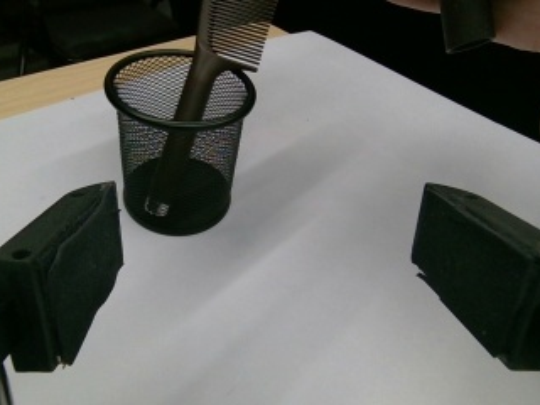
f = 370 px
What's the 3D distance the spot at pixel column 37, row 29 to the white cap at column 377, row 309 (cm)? I'd need a view that shows the white cap, and this one doesn't.
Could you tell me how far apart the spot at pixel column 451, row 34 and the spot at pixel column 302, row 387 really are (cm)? 21.2 cm
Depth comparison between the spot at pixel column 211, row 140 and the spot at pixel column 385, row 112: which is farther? The spot at pixel column 385, row 112, I'd say.
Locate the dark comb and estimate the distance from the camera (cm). column 194, row 93, 23.6 cm
